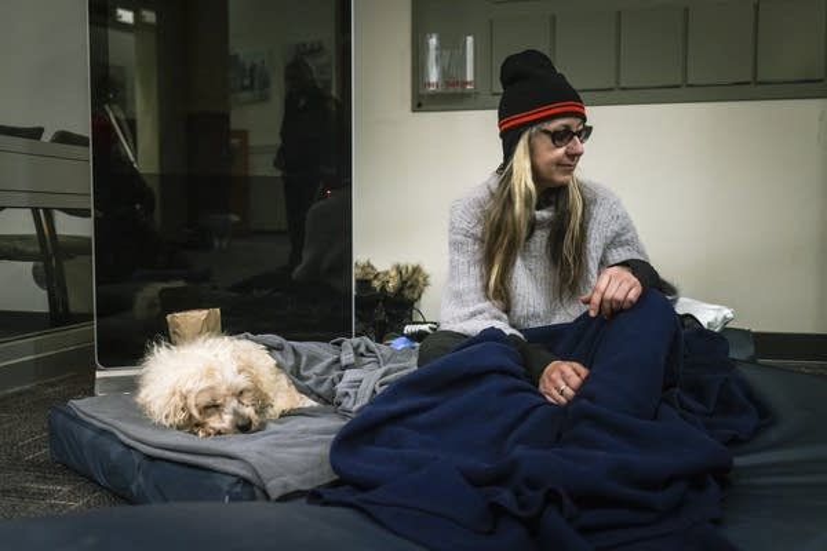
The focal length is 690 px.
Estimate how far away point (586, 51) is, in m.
2.992
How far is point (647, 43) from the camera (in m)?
2.939
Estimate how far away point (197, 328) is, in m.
2.201
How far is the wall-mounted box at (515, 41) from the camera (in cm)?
305.7
